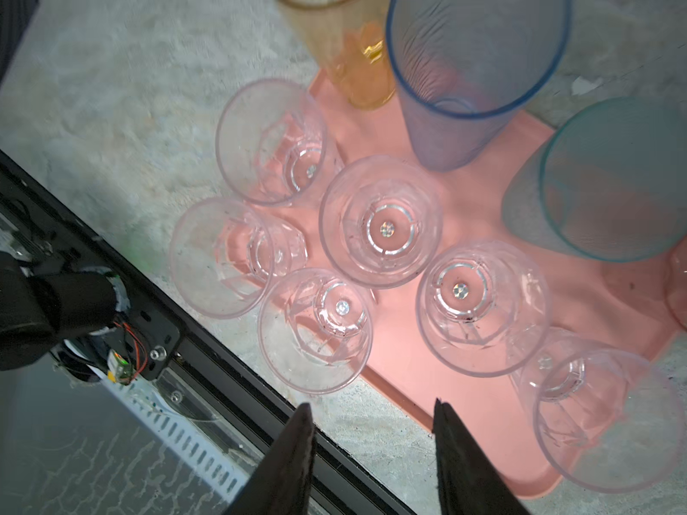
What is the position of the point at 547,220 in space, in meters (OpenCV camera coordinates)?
(0.111, -0.019, 0.148)

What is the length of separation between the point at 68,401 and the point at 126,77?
36.5cm

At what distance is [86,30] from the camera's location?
36.3 cm

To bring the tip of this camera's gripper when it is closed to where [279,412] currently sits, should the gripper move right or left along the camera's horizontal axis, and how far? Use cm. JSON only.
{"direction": "left", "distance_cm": 7.6}

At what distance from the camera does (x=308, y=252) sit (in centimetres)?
30.1

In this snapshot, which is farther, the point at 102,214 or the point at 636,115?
the point at 102,214

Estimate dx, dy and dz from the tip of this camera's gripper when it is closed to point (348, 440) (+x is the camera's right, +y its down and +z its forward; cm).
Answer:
(-0.3, 12.6, 20.6)

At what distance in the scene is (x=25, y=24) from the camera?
387 mm

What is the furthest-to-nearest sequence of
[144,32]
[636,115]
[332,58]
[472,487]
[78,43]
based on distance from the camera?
[78,43] → [144,32] → [332,58] → [636,115] → [472,487]

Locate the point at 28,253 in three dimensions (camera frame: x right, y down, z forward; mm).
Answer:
(-382, -5, 387)

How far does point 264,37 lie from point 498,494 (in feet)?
1.235

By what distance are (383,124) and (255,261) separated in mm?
184

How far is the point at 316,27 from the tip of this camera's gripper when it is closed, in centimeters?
17.9

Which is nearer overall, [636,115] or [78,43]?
[636,115]

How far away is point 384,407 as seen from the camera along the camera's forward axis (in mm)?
291

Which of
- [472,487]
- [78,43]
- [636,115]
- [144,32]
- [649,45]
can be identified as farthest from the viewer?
[78,43]

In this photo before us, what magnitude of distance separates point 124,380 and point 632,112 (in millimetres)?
487

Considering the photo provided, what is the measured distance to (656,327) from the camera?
22.8 cm

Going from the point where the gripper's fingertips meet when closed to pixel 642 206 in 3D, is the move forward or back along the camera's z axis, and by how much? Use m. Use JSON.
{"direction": "forward", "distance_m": 0.042}

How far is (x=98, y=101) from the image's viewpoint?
36.3 centimetres

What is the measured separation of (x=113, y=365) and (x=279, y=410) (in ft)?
0.643

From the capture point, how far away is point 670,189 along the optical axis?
0.133m

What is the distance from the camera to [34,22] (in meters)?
0.383

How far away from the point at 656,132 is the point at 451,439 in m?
0.178

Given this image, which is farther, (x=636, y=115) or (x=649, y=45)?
(x=649, y=45)

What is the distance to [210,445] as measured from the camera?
1.102ft

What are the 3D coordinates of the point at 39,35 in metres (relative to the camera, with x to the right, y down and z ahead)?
(-0.366, -0.250, 0.382)
